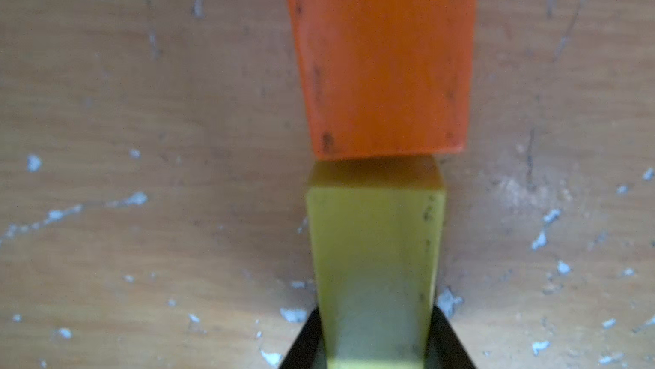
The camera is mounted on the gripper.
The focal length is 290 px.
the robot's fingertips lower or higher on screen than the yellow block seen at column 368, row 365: Higher.
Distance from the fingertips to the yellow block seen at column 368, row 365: 14 mm.
